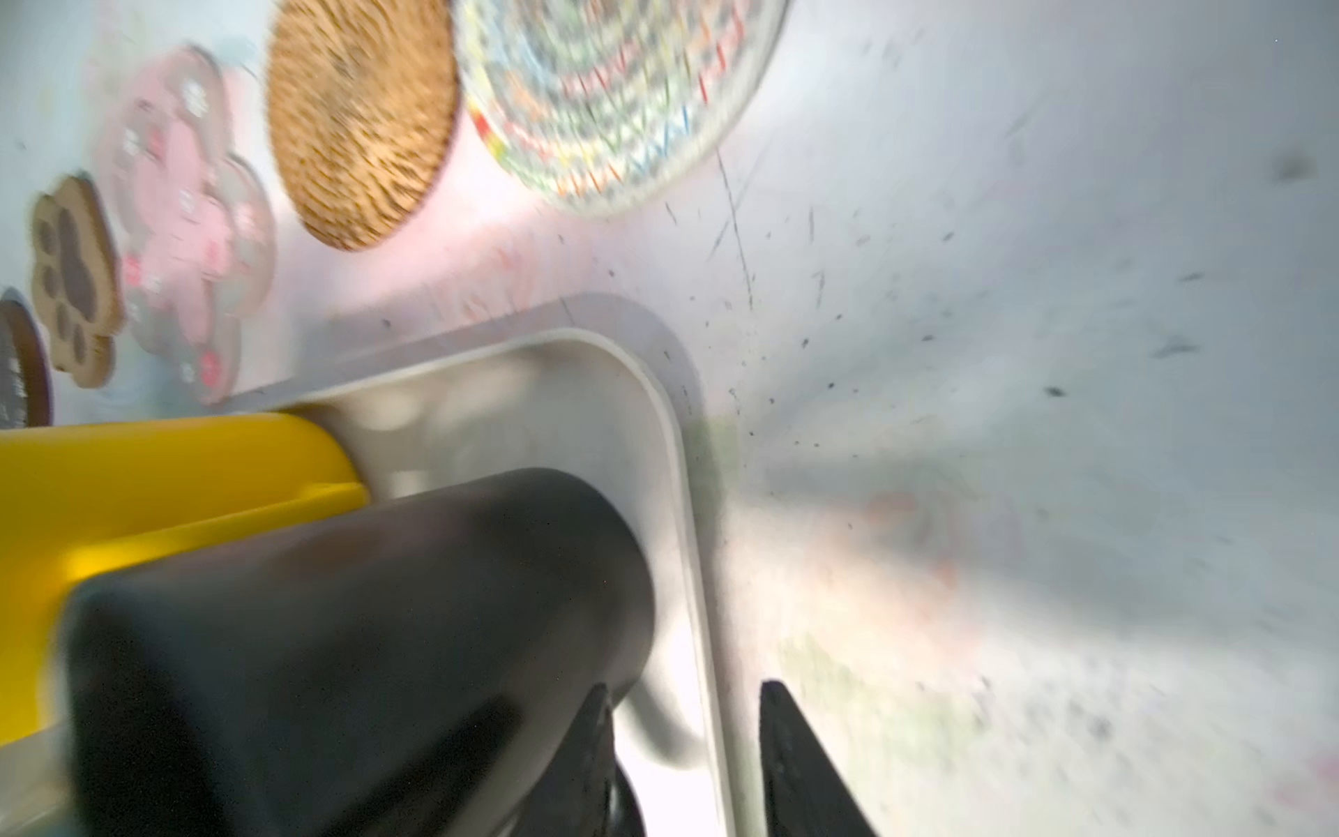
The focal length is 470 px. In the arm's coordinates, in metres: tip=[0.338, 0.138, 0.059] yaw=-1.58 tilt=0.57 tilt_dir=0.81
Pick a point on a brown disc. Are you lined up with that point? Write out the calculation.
Brown disc: at (360, 94)
Spot straight below the gripper: (748, 605)
Gap right in the picture ≈ -0.155 m
Gap up in the picture ≈ 0.165 m
Picture right, in the arm's axes = (cos(yaw), sin(yaw)) = (cos(-1.58), sin(-1.58)) = (-0.009, -1.000)
Picture up, in the arm's axes = (-sin(yaw), cos(yaw)) = (1.000, -0.009)
Move = gap right × picture right + gap up × picture up = -0.155 × (-0.009, -1.000) + 0.165 × (1.000, -0.009) = (0.166, 0.154) m
Target = tip + move = (0.338, 0.138) + (0.166, 0.154) = (0.504, 0.292) m
Distance to move = √(0.166² + 0.154²) = 0.226 m
Lined up (within 0.02 m)? 0.226 ≥ 0.02, so no
